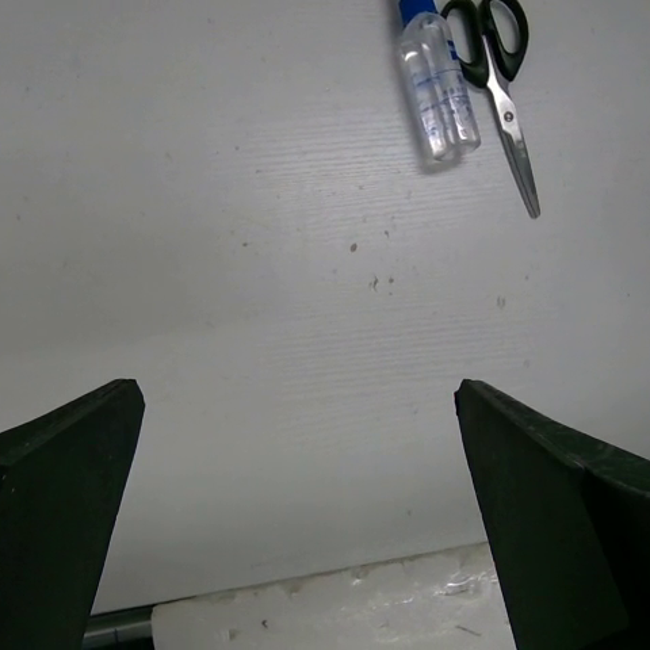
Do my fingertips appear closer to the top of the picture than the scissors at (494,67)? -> no
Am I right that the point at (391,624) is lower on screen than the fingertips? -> yes
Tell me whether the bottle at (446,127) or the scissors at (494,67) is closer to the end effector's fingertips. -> bottle
